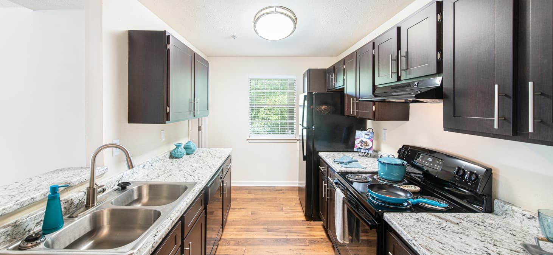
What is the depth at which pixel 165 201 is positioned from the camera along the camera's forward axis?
159 centimetres

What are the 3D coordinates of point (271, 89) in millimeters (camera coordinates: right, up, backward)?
(-90, 730, -3986)

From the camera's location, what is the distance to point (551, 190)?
1.01 m

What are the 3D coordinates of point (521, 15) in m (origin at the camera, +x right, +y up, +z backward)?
(0.93, 0.43, -0.80)

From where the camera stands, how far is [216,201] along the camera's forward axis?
6.72 ft

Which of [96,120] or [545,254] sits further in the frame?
[96,120]

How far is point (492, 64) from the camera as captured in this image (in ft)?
2.94

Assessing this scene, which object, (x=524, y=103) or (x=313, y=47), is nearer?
(x=524, y=103)

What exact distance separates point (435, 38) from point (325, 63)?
276cm

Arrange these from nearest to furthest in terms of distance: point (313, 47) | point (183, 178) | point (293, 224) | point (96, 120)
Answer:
point (96, 120), point (183, 178), point (293, 224), point (313, 47)

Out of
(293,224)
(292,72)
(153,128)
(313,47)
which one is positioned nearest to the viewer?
(153,128)

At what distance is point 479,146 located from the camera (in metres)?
1.36

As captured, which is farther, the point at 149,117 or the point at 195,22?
the point at 195,22

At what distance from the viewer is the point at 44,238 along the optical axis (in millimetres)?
912

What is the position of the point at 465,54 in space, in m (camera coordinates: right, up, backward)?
(0.94, 0.36, -1.04)

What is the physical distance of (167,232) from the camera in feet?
3.51

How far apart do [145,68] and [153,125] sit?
27.1 inches

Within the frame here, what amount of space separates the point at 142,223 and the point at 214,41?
2.62 m

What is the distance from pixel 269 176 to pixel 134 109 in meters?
2.77

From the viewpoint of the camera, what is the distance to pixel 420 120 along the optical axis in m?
1.94

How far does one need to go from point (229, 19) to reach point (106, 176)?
6.25 feet

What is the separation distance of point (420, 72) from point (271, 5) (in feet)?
4.71

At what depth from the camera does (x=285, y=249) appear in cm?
223
